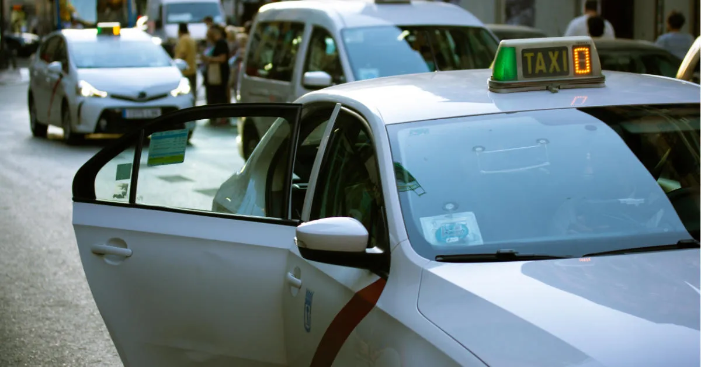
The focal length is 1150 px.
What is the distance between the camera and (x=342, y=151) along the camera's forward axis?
401 cm

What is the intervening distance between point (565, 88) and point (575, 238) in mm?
810

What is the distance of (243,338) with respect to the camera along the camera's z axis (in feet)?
13.0

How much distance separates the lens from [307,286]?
12.0 feet

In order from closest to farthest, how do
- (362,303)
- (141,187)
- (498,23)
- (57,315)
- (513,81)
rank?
(362,303)
(513,81)
(141,187)
(57,315)
(498,23)

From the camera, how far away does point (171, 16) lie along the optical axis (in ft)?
124

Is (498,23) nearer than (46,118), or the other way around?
(46,118)

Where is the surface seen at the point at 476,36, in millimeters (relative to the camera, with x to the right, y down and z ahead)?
(1155, -1348, 10594)

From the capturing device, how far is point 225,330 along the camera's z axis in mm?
4027

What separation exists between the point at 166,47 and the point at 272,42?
21.1 metres

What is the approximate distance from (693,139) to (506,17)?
2277 centimetres

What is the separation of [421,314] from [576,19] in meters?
13.1

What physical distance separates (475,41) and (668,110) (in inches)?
263

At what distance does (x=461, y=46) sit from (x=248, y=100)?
2.45m

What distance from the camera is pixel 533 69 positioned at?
3.98 meters

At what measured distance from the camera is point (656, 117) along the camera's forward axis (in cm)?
390

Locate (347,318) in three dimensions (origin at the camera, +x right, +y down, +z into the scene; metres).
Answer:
(-0.01, 0.39, 3.37)

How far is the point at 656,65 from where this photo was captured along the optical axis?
12.0 metres

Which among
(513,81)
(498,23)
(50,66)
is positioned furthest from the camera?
(498,23)

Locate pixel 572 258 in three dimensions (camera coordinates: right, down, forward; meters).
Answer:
(0.63, 0.21, 3.26)

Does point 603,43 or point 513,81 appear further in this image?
point 603,43

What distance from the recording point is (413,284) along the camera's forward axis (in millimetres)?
3154
